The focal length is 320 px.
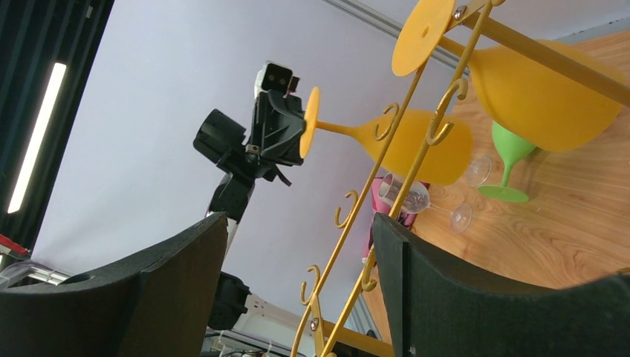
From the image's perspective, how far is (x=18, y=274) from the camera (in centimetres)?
85.6

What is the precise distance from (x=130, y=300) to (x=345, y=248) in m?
0.945

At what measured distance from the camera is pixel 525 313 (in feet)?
0.150

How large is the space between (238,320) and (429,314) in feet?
2.018

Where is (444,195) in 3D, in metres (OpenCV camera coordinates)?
(0.310, 0.045, 0.746)

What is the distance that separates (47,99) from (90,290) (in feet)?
9.470

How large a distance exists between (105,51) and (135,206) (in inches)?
16.57

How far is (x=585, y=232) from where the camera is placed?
40.7cm

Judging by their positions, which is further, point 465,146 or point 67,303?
point 465,146

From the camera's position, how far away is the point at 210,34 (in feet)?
2.768

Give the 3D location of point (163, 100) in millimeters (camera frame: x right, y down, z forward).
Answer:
(-402, -206, 863)

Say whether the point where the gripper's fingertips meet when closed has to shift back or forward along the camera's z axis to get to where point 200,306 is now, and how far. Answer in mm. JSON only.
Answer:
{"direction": "back", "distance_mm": 36}

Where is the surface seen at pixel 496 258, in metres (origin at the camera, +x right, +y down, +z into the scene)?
(0.306, 0.136, 0.526)

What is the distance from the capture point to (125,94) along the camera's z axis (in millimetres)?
851

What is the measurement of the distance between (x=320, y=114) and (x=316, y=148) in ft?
0.319

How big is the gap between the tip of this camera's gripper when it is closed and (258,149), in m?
0.291

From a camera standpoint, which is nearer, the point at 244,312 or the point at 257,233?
the point at 244,312

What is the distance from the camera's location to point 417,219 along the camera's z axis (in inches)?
32.26

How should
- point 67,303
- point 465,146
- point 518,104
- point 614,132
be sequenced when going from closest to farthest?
point 67,303
point 518,104
point 465,146
point 614,132

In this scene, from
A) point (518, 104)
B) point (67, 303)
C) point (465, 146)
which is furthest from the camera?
point (465, 146)

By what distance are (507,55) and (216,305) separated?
22.90 inches

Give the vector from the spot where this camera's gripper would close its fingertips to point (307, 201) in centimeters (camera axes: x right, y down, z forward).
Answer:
(-0.8, 5.3, 79.8)

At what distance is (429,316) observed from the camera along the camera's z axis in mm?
77

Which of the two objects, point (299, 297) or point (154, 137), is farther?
point (299, 297)

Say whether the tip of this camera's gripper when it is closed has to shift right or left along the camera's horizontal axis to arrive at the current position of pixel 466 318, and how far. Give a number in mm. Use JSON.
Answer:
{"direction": "right", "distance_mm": 35}

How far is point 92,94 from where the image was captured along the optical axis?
2.767 feet

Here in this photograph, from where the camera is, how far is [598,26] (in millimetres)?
533
